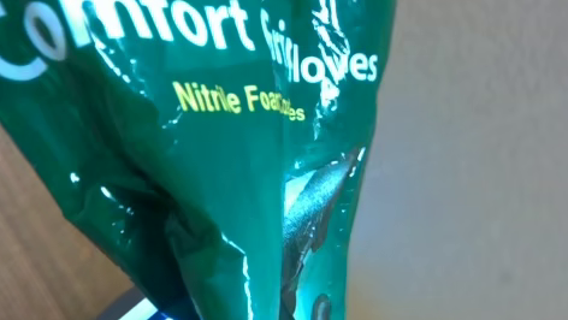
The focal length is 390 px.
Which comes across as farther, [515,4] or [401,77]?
[401,77]

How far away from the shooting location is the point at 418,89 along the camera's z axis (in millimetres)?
207

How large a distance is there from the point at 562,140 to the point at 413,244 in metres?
0.09

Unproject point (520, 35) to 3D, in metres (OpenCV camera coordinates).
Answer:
(0.105, -0.056, 0.185)

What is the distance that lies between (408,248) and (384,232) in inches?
0.63

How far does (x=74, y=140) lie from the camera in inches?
2.35

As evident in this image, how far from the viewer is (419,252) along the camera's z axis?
233 millimetres

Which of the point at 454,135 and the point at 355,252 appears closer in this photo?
the point at 454,135

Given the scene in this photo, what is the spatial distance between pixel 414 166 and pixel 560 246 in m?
0.08

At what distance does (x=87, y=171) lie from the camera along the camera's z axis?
0.06 meters

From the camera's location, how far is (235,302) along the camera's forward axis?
5.9cm

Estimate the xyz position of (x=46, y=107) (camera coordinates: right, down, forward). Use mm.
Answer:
(-37, -8, 57)

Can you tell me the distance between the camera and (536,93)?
0.19 meters

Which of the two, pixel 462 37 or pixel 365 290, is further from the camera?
pixel 365 290

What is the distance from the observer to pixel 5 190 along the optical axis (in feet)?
0.72

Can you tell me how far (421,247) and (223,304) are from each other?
19.6 centimetres

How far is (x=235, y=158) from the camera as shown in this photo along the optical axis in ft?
0.20

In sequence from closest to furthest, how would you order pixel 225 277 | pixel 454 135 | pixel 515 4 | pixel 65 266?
1. pixel 225 277
2. pixel 515 4
3. pixel 454 135
4. pixel 65 266

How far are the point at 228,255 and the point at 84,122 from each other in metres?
0.03

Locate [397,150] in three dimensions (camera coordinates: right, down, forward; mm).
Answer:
(61, -5, 220)

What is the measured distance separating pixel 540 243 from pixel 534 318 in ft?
0.15

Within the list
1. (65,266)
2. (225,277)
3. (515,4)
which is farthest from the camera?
(65,266)

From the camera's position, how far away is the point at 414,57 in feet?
0.67
